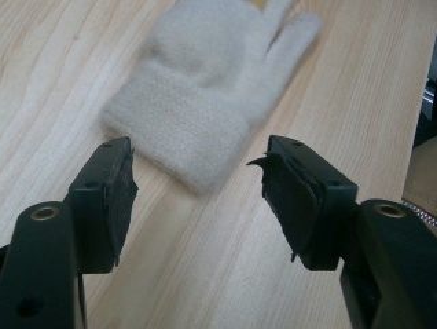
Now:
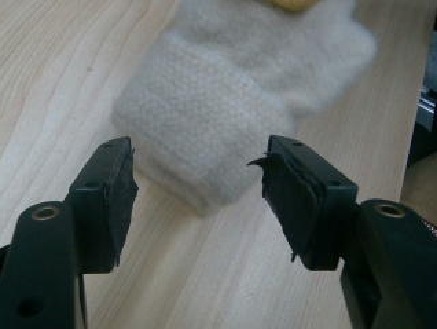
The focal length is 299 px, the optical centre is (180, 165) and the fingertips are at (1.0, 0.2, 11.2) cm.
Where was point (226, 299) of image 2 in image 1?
[220, 283]
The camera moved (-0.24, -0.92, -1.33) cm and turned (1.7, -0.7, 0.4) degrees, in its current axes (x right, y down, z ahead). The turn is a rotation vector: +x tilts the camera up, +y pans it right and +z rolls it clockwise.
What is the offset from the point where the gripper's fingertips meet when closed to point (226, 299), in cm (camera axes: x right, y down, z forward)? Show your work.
In image 1: (220, 283)
Lens distortion: small
With the camera's turn undone = (220, 283) rotated by (-1.7, 0.7, -0.4) degrees = (225, 293)
Parallax in y = 293 - 299 = -6 px, too small to triangulate
Depth ~ 16.8 cm
Right of the camera = (x - centre x) * depth / focal length = (226 - 180) * 16.8 / 299 = 2.6 cm
Down from the camera = (y - centre y) * depth / focal length = (299 - 165) * 16.8 / 299 = 7.5 cm
From the fingertips = (right, down, depth) - fingertips = (2.6, 7.5, 16.8) - (1.0, 0.2, 11.2) = (1.6, 7.3, 5.6) cm
Between the fingers? no
